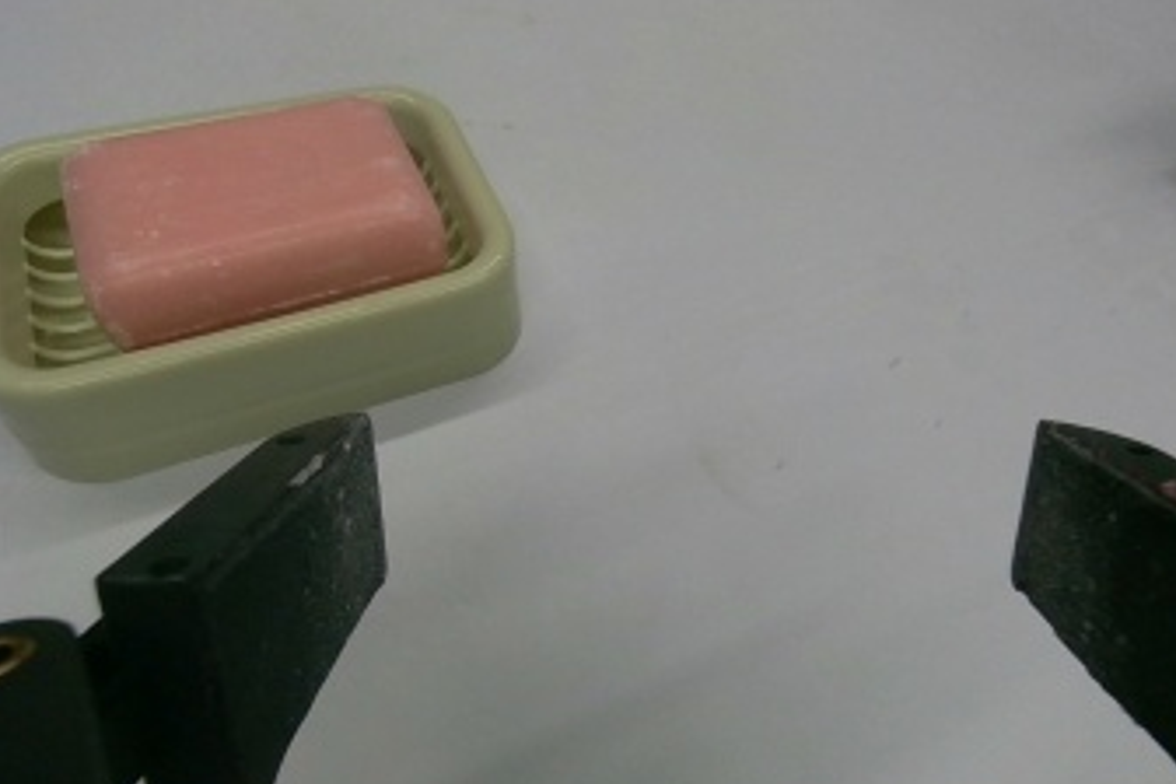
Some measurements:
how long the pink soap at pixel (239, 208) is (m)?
0.074 meters end to end.
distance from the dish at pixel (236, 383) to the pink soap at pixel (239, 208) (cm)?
It comes to 3.9 centimeters.
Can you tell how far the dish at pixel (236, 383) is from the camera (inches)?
Maybe 6.7 inches.
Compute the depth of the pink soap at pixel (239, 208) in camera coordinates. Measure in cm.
Approximately 16.9 centimeters.
